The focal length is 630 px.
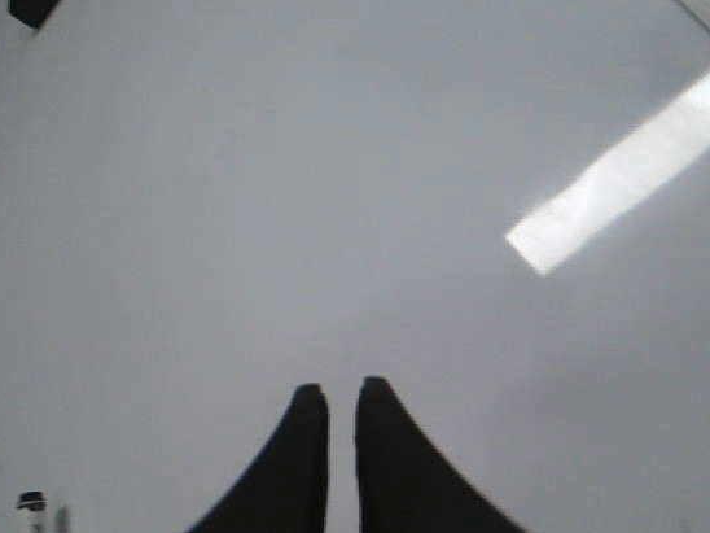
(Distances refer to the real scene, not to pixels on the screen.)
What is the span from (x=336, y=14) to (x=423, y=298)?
0.539ft

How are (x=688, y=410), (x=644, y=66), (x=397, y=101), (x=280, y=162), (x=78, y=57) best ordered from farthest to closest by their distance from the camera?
(x=78, y=57)
(x=280, y=162)
(x=397, y=101)
(x=644, y=66)
(x=688, y=410)

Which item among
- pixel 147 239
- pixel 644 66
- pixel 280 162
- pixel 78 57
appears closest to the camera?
pixel 644 66

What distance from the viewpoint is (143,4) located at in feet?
1.502

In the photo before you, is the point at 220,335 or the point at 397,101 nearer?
the point at 397,101

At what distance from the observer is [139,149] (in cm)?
43.3

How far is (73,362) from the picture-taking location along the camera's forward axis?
446 millimetres

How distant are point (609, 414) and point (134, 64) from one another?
38.9 cm

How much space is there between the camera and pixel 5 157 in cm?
56.6

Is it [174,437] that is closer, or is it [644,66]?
[644,66]

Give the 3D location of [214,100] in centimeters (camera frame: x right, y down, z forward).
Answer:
(-8.6, -10.2, 38.8)

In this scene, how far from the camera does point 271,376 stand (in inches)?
12.87

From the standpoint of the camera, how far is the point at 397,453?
9.4cm

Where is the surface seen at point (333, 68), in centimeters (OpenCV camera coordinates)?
(-1.1, -10.4, 33.1)

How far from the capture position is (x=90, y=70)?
0.496 meters

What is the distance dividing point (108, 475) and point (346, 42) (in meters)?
0.297

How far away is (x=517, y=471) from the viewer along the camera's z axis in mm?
248

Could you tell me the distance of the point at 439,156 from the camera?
0.286 metres

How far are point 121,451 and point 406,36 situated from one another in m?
0.296

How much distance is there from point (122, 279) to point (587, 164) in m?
0.306

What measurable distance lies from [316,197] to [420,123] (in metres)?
0.066

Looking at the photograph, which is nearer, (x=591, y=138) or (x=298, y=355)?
(x=591, y=138)

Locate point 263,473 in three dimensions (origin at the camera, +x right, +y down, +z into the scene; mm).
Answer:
(-12, 28, 87)
